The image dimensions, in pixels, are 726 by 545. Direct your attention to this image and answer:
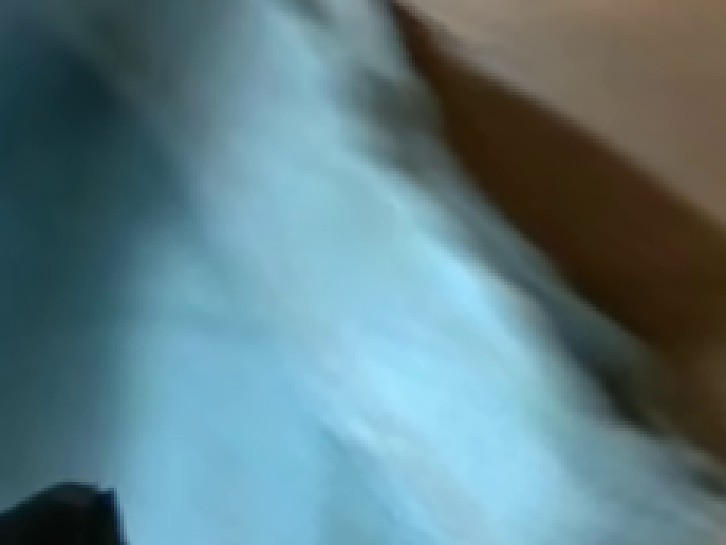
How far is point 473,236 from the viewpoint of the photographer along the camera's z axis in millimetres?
177

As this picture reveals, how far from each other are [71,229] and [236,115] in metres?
0.049

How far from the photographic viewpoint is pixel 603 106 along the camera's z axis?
0.163 metres

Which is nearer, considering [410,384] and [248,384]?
[410,384]

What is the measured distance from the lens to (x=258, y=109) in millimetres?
196

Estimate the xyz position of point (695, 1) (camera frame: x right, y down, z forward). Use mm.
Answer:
(52, -42, 152)

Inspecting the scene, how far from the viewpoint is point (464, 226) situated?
177mm

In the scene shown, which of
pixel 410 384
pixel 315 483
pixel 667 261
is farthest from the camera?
pixel 315 483

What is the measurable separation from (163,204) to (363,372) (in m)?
0.056

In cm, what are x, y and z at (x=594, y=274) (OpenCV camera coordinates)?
(3.9, 0.0, 16.9)

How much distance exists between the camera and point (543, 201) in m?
0.172

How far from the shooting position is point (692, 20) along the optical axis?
15.3 centimetres

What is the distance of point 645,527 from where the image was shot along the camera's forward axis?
17.1 cm

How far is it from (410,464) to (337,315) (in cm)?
2.9

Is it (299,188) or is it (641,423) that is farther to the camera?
(299,188)

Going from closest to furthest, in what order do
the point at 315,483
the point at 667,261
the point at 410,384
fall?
the point at 667,261 → the point at 410,384 → the point at 315,483

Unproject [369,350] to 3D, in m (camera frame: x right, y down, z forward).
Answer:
(0.002, 0.013, 0.189)

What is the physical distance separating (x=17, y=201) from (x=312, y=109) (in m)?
0.075

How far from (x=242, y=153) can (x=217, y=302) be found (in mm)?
31

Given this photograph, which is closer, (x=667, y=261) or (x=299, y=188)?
(x=667, y=261)

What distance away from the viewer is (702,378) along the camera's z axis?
0.162 m

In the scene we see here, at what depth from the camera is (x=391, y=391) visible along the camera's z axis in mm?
188

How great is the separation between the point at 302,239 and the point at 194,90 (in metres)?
0.038
